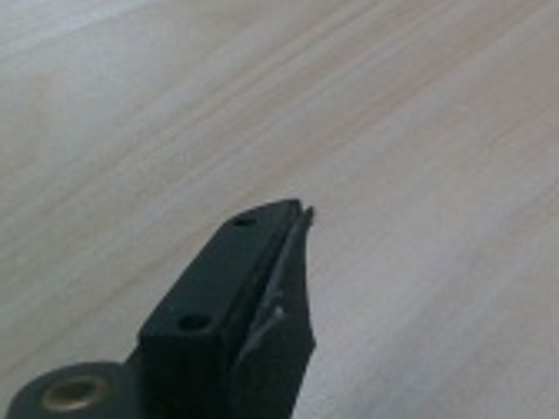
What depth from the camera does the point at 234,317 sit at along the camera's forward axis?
0.076 metres

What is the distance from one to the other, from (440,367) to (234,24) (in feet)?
0.366

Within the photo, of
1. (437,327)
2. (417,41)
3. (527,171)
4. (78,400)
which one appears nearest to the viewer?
(78,400)

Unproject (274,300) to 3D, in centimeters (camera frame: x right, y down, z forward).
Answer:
(0.0, 1.1, 8.6)

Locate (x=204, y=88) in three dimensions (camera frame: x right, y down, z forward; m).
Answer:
(-0.018, -0.031, 0.192)

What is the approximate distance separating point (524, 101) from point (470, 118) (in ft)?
0.055

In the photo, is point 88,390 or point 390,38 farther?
point 390,38

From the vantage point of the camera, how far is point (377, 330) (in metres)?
0.152

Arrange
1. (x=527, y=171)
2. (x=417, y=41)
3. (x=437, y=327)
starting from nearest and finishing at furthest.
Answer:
(x=437, y=327) → (x=527, y=171) → (x=417, y=41)

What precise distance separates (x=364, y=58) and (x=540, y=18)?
0.187 feet

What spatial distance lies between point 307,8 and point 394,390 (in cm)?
11.4

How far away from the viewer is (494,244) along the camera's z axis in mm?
163

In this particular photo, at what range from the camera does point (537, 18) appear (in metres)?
0.205

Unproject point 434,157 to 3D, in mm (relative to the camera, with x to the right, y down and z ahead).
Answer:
(39, -13, 177)

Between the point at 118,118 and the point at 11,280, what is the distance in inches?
1.85

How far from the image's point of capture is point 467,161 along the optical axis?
0.577 feet

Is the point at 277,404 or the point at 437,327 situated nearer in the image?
the point at 277,404

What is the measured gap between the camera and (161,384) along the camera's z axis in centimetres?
7.3

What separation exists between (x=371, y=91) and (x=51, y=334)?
9.5 centimetres

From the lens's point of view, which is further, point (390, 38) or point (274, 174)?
point (390, 38)

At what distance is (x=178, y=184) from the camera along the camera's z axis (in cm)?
17.5

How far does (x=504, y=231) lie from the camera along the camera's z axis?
164 millimetres

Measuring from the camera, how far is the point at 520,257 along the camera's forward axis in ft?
0.525
